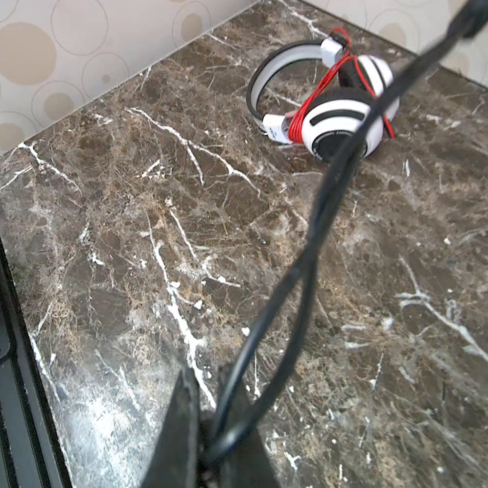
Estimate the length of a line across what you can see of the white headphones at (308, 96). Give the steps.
Real span ~ 16.7 cm
Edges: (276, 141), (345, 46)
Span in the image = sqrt((345 - 276)**2 + (141 - 46)**2) = 117 px
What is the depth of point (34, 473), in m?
0.327
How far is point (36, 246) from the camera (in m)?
0.475
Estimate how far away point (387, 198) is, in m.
0.422
